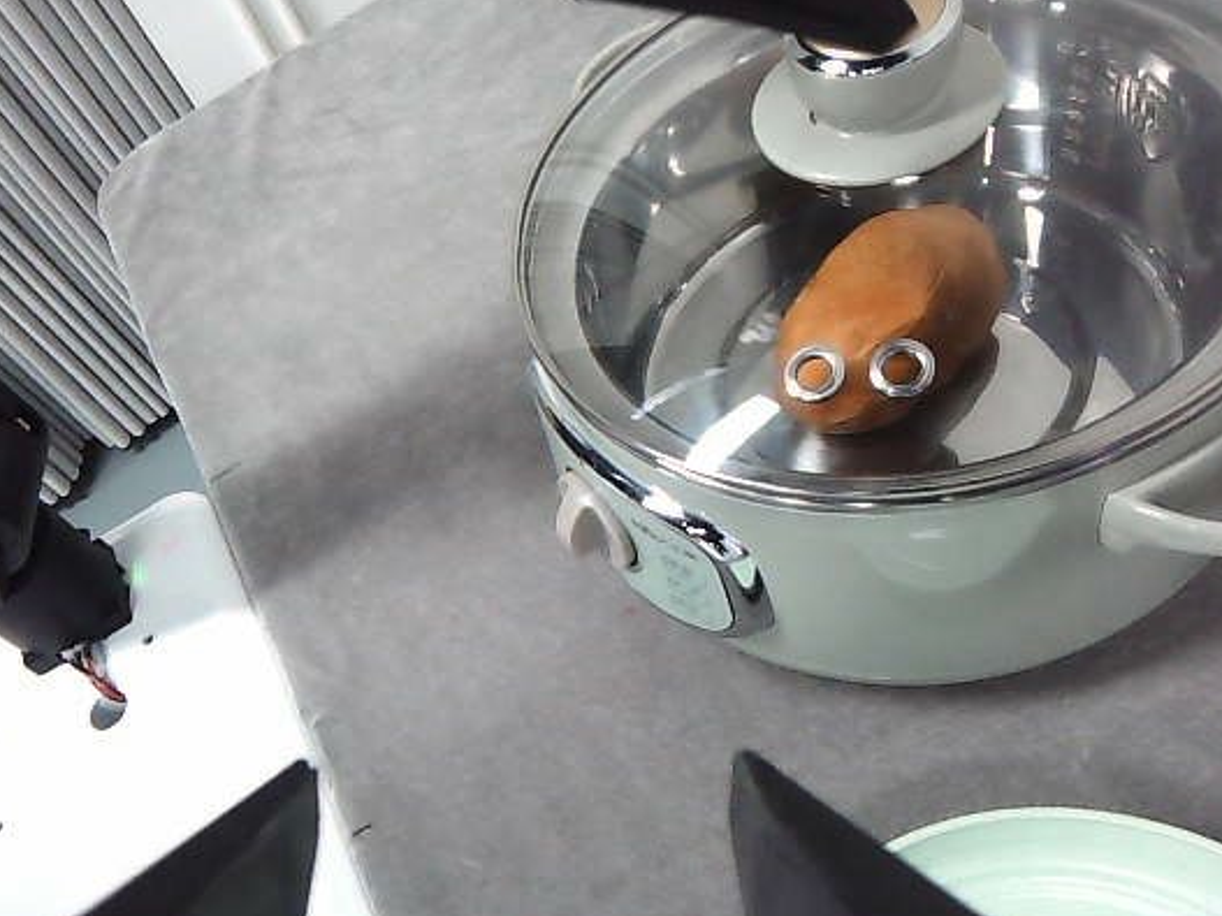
Estimate depth: the potato. Give it in cm. Roughly is fine.
35 cm
From the image, estimate how long the potato really is. Give it in cm. Roughly is fine.
9 cm
How wide is the potato where the fingers would close on it, in cm? Roughly is fine.
6 cm
